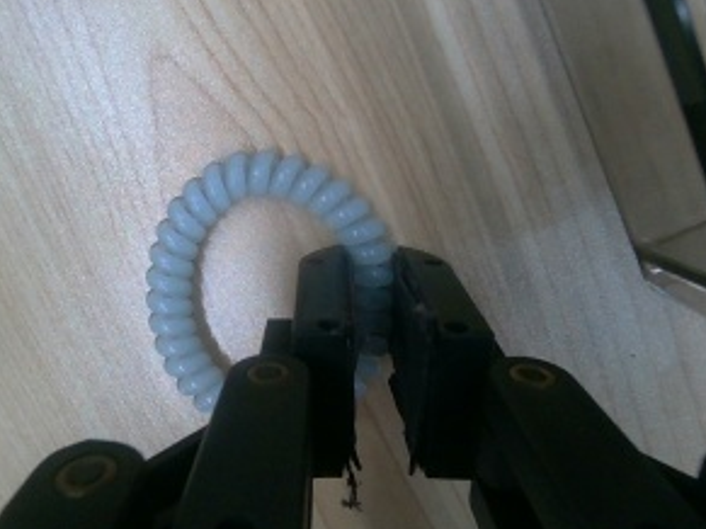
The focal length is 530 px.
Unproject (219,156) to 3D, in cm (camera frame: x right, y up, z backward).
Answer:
(-2.7, 2.2, -10.4)

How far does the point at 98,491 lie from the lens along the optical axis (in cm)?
5.3

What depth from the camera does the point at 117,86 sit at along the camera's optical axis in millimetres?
101

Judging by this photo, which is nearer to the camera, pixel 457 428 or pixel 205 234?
pixel 457 428

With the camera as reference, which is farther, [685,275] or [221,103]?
[221,103]

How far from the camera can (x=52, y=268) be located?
0.10 metres

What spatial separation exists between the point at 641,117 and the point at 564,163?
1.7cm

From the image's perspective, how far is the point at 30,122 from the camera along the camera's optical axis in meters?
0.10

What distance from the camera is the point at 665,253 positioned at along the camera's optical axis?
7.7cm

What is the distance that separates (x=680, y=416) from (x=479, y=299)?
0.05 metres

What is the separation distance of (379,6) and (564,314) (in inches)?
2.87

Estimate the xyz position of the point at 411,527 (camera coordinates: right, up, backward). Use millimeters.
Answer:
(13, -60, -121)

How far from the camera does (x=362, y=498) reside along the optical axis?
119 mm

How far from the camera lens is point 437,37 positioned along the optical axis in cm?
10.3

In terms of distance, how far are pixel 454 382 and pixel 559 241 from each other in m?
0.05

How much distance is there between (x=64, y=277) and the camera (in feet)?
0.35

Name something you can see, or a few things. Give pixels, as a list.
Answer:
- pale blue spiral hair tie [205,251]

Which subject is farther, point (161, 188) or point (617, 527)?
point (161, 188)
